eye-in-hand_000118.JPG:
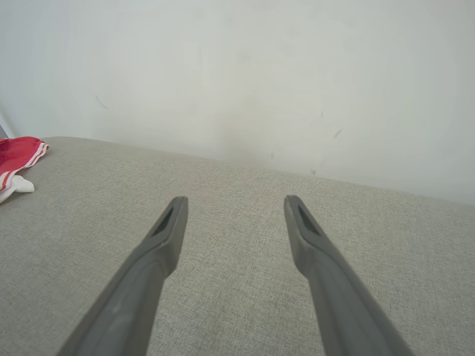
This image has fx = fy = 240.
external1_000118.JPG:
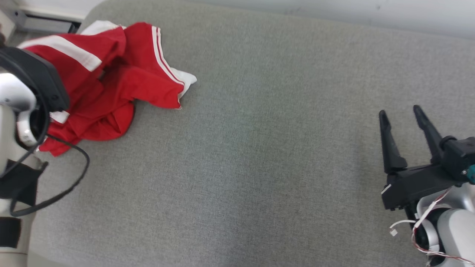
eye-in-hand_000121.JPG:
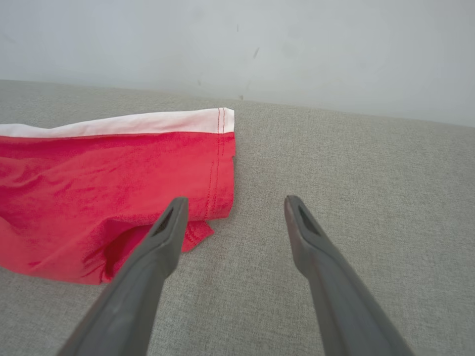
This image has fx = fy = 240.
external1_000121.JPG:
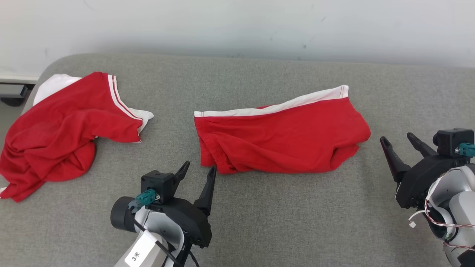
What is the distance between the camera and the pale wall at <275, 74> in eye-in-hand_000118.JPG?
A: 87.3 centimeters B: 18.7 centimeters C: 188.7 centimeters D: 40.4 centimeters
D
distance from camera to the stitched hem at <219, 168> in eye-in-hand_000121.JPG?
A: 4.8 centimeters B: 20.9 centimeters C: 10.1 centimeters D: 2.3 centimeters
B
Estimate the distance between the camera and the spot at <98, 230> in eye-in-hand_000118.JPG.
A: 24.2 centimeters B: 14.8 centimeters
A
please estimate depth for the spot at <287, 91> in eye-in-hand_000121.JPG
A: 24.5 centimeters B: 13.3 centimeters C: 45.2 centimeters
C
